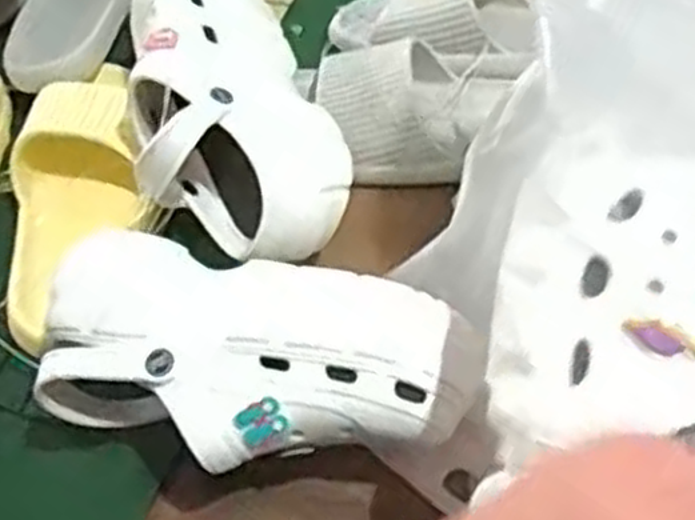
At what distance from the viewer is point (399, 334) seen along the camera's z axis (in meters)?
0.523

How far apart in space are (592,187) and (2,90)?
19.12 inches

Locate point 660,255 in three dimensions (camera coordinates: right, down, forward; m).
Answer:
(0.134, -0.002, 0.424)

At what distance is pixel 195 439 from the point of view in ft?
1.709

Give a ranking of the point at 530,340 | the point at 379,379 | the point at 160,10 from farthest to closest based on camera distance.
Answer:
1. the point at 160,10
2. the point at 379,379
3. the point at 530,340

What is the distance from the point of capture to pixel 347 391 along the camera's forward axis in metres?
0.519

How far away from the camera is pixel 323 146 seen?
0.634 m

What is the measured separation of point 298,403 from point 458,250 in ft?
0.515

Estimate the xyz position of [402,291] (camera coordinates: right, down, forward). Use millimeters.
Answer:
(30, 17, 533)

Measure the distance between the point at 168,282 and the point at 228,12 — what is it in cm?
23.4

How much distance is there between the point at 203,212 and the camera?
26.37 inches

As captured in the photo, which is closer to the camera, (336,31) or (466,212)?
(466,212)

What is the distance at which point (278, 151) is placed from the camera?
615 mm

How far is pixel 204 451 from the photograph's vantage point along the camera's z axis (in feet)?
1.709

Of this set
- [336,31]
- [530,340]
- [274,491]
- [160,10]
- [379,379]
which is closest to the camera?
[530,340]

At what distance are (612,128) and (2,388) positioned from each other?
1.355 ft

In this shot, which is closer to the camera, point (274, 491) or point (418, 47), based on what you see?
point (274, 491)

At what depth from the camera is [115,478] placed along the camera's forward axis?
0.607 metres

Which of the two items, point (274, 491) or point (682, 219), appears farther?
point (274, 491)

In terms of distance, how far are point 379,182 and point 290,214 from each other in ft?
0.338

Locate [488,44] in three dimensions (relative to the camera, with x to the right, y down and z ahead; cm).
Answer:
(10.4, -15.8, 72.2)

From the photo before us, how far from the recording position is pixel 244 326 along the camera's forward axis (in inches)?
21.00

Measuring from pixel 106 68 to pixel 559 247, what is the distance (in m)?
0.451
